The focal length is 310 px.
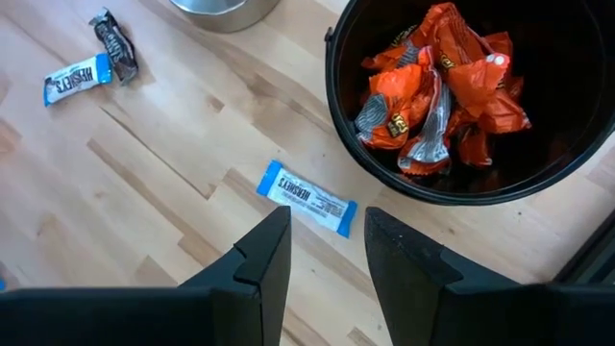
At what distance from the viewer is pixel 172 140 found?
1.061ft

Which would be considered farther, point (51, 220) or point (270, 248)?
point (51, 220)

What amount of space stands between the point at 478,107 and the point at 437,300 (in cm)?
17.8

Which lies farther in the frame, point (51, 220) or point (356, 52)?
point (51, 220)

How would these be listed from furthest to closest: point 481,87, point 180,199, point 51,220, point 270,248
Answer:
point 51,220 → point 180,199 → point 481,87 → point 270,248

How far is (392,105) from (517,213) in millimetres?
160

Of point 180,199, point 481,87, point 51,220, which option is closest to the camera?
point 481,87

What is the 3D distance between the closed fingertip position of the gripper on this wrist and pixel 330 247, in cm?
18.7

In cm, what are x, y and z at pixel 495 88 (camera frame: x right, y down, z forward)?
(11.6, -5.0, 19.1)

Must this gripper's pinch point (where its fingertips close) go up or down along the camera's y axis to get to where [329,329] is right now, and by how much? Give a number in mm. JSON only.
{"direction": "down", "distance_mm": 127}

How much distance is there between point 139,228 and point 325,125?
222mm

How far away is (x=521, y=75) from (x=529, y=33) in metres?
0.028

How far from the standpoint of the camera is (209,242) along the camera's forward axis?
1.025 ft

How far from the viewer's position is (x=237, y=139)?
309 mm

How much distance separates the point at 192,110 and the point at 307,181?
0.460 ft

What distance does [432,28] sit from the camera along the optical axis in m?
0.212

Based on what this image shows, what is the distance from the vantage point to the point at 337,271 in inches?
11.28

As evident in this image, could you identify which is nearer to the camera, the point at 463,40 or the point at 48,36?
the point at 463,40

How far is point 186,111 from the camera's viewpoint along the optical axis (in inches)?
12.63

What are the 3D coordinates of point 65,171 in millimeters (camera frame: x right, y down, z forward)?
(-270, 1, 349)

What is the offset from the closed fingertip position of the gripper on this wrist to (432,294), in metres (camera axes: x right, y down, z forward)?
(0.015, 0.006, -0.047)

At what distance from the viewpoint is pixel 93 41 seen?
1.136ft

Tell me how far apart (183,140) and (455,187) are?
0.842 feet

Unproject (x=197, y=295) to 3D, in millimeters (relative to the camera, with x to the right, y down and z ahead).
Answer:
(-13, 14, 36)

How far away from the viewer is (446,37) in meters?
0.206

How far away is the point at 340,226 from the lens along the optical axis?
0.908ft

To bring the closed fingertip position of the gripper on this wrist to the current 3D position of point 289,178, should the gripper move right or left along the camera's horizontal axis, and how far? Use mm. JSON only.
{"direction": "left", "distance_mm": 25}
